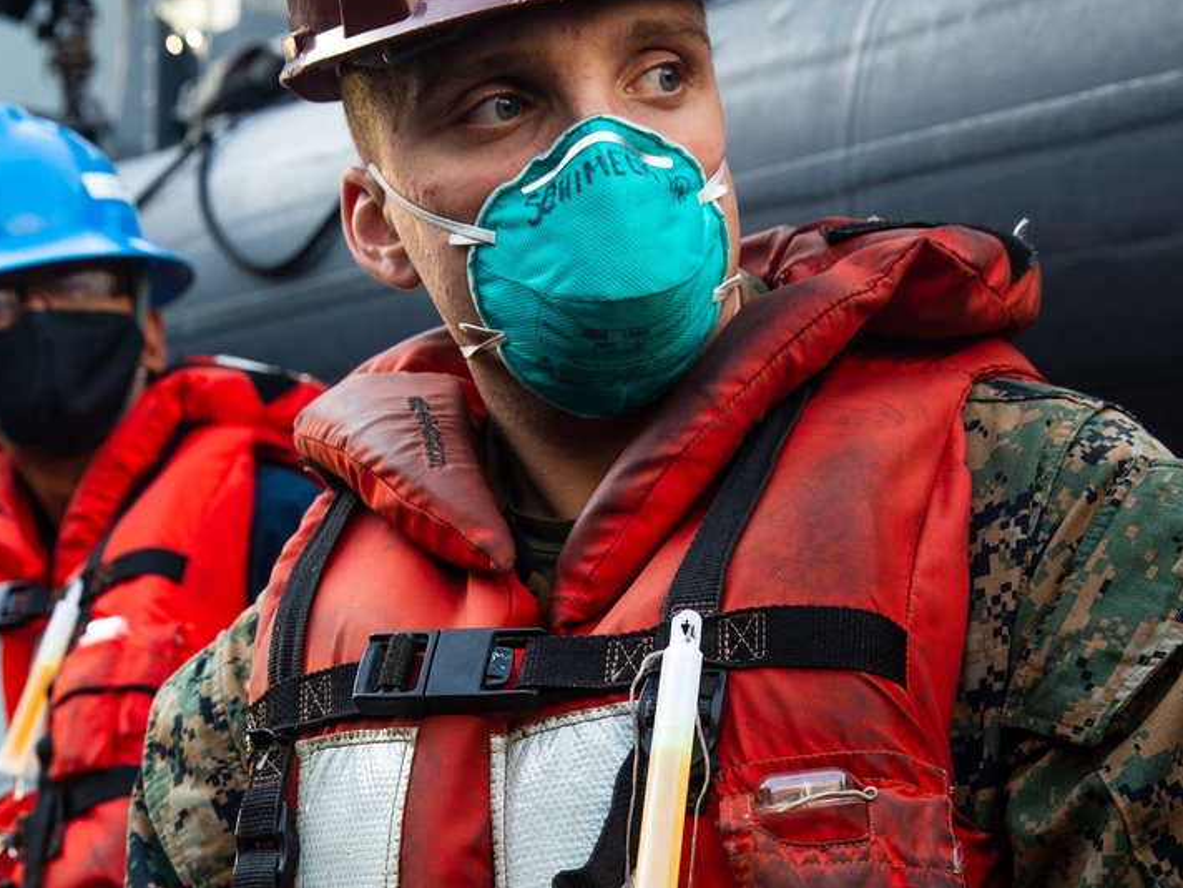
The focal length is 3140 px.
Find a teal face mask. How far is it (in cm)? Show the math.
Position in the image: (595, 266)
Edges: (525, 384), (670, 140)
Span in pixels = √((670 − 525)² + (384 − 140)²) = 284 px
Real span ≈ 13.3 cm
Depth = focal length × real span / span in pixels = 3140 × 13.3 / 284 = 147.0 cm
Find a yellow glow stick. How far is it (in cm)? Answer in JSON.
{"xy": [667, 790], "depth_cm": 137.8}
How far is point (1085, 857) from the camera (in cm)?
134.6
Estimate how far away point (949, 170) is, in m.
2.449
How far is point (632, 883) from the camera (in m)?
1.396
